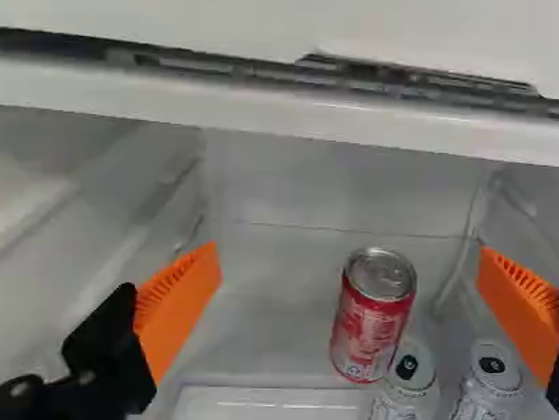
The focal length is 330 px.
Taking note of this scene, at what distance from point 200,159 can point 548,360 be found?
0.386 m

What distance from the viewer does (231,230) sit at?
18.93 inches

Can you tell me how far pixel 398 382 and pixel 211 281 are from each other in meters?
0.213

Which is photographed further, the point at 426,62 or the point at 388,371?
the point at 388,371

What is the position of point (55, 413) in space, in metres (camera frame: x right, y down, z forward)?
(-0.067, 0.062, 0.121)

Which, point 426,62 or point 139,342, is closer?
point 426,62

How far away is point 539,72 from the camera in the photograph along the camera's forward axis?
8.8 cm

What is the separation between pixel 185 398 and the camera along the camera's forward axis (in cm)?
45.0

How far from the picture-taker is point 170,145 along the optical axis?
345 millimetres

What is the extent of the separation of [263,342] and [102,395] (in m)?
0.406

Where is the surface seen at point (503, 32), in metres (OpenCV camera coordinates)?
(0.067, -0.054, 0.083)

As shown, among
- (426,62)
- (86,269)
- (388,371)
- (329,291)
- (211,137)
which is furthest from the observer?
(329,291)

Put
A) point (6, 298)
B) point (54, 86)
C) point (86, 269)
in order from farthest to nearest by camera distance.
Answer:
point (86, 269)
point (6, 298)
point (54, 86)

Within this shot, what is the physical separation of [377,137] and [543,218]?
0.959ft

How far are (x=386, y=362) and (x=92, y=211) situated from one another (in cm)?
24.1

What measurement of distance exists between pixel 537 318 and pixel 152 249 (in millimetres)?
310

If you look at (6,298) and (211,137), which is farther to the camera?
(211,137)

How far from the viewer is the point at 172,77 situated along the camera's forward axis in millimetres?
116

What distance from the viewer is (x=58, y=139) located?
0.681 ft

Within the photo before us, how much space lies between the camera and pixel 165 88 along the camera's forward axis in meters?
0.116

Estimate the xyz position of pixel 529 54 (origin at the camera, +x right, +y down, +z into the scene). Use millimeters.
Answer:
(77, -49, 85)

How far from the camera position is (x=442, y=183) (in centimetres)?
40.5

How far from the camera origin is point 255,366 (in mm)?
476
